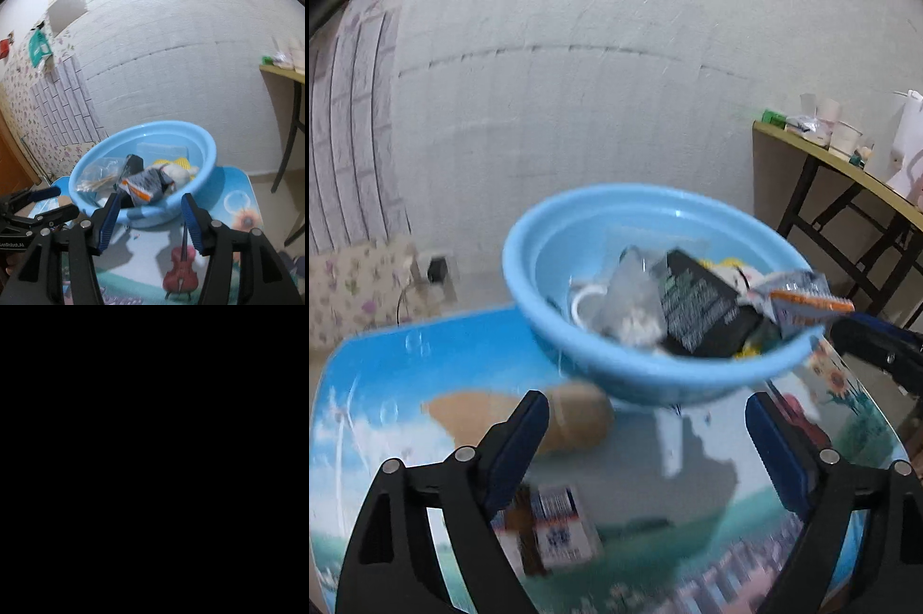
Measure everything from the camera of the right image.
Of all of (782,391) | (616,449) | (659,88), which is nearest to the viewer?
(616,449)

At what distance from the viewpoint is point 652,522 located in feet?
0.479

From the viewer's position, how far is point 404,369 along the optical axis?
0.698 ft

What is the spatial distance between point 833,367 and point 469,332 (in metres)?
0.387

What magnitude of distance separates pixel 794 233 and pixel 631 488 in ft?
3.585

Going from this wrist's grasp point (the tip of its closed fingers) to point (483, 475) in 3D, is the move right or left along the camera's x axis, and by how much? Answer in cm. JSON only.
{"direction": "left", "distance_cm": 5.0}

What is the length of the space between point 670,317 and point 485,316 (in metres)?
0.185

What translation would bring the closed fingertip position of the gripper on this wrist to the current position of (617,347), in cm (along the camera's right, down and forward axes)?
(-1.3, -2.0, 0.3)

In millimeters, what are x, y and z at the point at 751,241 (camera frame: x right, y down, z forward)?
(142, -70, 276)

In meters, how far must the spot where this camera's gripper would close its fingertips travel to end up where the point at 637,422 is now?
0.088

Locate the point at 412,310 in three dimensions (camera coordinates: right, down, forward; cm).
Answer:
(-63.6, 0.5, 74.0)

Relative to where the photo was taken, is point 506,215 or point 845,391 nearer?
point 845,391

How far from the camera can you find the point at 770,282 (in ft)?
0.531

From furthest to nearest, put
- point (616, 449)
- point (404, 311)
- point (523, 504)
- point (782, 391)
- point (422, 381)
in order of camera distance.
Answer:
point (404, 311) → point (782, 391) → point (422, 381) → point (616, 449) → point (523, 504)

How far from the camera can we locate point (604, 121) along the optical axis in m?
0.549

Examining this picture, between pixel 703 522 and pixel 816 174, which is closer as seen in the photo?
pixel 703 522

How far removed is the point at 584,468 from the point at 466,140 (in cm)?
64.4

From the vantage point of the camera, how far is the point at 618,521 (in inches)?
5.77

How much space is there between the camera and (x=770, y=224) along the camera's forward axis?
2.856 ft

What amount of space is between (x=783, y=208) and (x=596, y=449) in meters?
0.972

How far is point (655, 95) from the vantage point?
0.524 m

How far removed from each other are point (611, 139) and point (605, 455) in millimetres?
630

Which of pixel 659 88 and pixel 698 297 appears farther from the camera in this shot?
pixel 659 88

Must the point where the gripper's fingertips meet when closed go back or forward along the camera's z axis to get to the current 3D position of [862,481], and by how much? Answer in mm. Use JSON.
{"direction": "back", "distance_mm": 84}

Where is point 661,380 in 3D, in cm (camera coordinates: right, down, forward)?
(2.0, 3.3, 12.6)

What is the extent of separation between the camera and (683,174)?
0.686m

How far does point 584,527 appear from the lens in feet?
0.399
